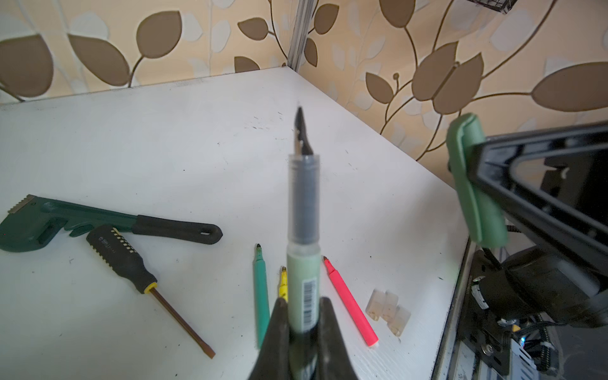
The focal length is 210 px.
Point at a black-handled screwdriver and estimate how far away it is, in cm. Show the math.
Location: (106, 240)
Edges: (95, 228), (214, 355)
Size in pixels = √((214 − 95)² + (355 − 228)²) = 174 px
Physical size ≈ 18.6 cm
Distance from the camera = focal length × physical size ÷ size in pixels = 210 × 18.6 ÷ 174 = 22.4 cm
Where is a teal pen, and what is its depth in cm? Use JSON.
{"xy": [260, 288], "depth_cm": 26.5}
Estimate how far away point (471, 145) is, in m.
0.092
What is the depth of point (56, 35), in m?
0.356
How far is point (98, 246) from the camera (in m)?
0.231
